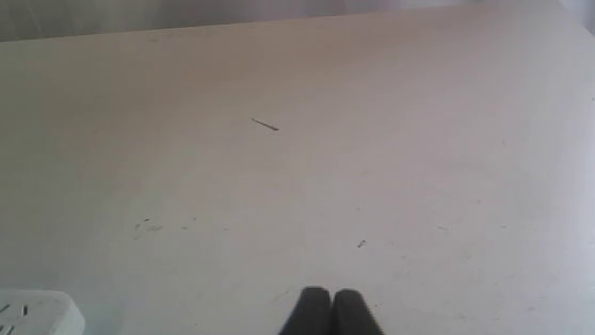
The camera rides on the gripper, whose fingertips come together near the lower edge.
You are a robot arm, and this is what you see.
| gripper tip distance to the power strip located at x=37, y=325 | 0.20 m |
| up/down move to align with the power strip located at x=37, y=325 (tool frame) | down 0.09 m |
